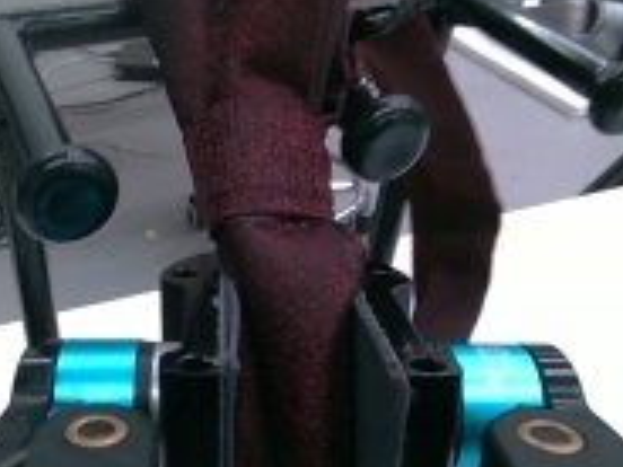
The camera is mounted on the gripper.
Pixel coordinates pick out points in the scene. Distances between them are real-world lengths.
### How far is point (485,65) from point (218,38)? Roughly is fine.
approx. 245 centimeters

### How far into the scene is point (218,38), counting from the camera? Roughly is fine.
approx. 9 centimeters

### How far from the camera would you say point (201,38) is? Roughly is fine.
approx. 9 centimeters

